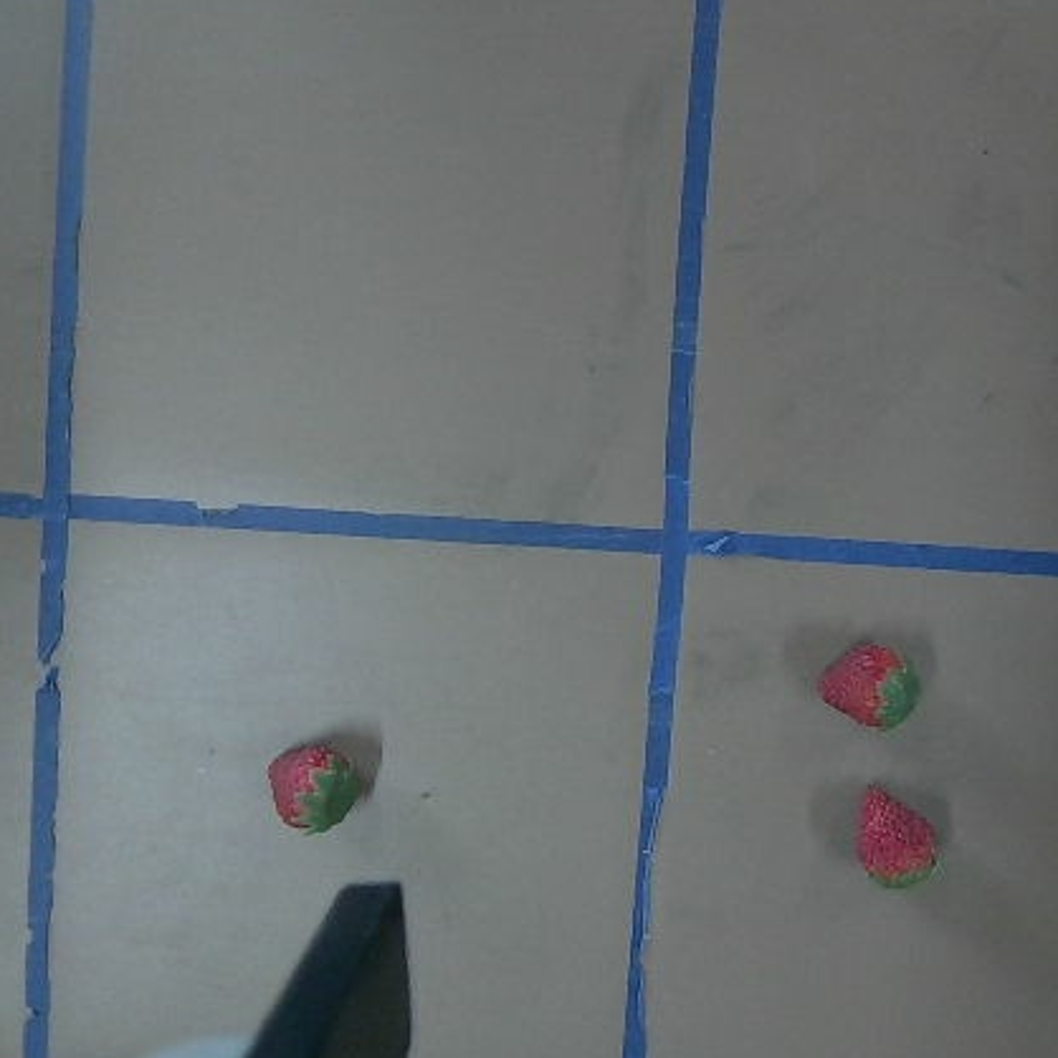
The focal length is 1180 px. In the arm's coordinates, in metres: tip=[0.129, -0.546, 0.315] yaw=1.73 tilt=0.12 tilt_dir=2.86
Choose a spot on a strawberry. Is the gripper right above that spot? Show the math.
Strawberry: at (874, 682)
Going straight down, the gripper lands at: (668, 625)
Offset right in the image ≈ 0.078 m
Offset up in the image ≈ -0.022 m
Image right, in the arm's axes = (cos(yaw), sin(yaw)) = (cos(1.73), sin(1.73)) = (-0.159, 0.987)
Image up, in the arm's axes = (-sin(yaw), cos(yaw)) = (-0.987, -0.159)
Move = offset right · image right + offset up · image up = 0.078 · (-0.159, 0.987) + (-0.022) · (-0.987, -0.159) = (0.009, 0.080) m
New position = tip + move = (0.129, -0.546) + (0.009, 0.080) = (0.138, -0.466) m
Distance to move = √(0.009² + 0.080²) = 0.081 m
Lined up (within 0.02 m)? 0.081 ≥ 0.02, so no
